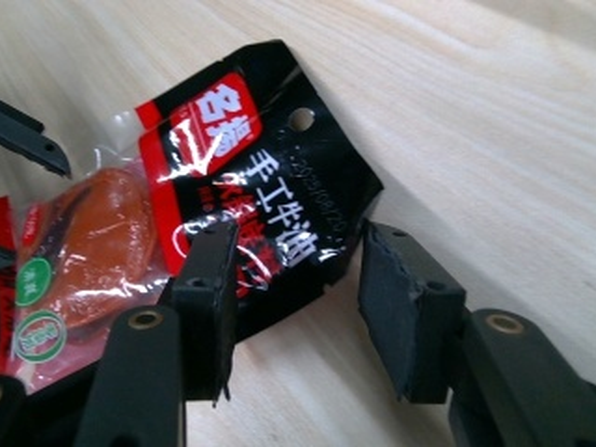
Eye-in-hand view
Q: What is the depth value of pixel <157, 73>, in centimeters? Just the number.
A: 18.7
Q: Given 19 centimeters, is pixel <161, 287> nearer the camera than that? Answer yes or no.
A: yes
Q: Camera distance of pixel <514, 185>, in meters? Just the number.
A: 0.123
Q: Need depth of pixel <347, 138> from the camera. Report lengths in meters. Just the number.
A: 0.136
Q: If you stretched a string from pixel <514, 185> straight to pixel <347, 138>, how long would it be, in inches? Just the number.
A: 2.0
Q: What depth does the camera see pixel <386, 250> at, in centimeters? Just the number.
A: 8.7
